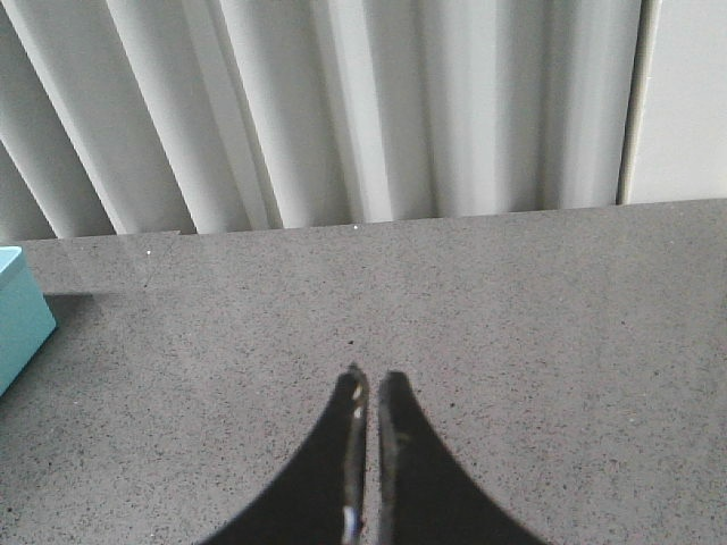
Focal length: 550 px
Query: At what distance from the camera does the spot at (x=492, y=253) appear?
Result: About 617mm.
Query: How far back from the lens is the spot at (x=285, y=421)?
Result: About 479mm.
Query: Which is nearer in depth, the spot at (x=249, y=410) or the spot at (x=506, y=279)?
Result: The spot at (x=249, y=410).
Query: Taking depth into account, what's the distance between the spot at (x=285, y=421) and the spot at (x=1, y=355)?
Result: About 301mm.
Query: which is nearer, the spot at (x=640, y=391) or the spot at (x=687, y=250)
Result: The spot at (x=640, y=391).
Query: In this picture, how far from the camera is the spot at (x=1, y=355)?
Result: About 550mm.
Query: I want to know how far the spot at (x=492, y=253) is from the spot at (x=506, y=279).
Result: About 48mm.
